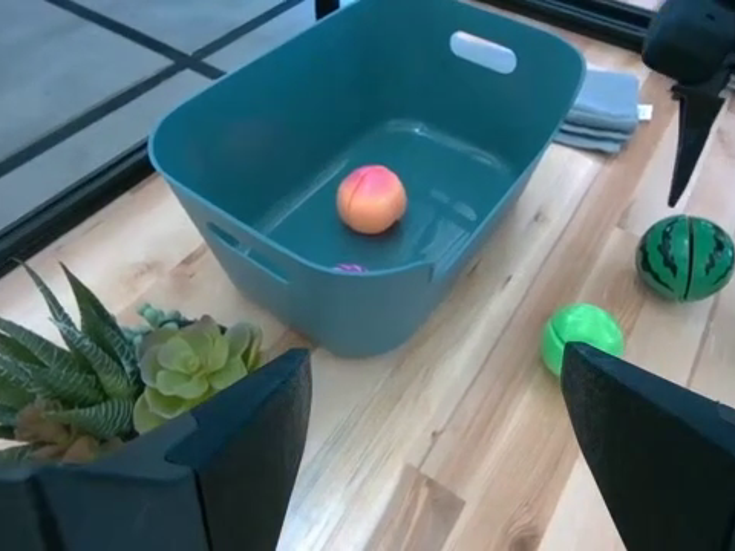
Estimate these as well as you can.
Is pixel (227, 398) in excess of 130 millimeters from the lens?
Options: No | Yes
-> No
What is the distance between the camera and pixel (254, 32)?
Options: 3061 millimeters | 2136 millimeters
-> 2136 millimeters
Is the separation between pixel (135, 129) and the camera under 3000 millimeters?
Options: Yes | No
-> Yes
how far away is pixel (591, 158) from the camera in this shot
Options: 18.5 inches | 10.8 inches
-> 18.5 inches
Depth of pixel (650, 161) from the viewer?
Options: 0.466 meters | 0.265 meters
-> 0.466 meters
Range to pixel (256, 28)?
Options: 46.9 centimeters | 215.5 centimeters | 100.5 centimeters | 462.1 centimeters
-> 215.5 centimeters
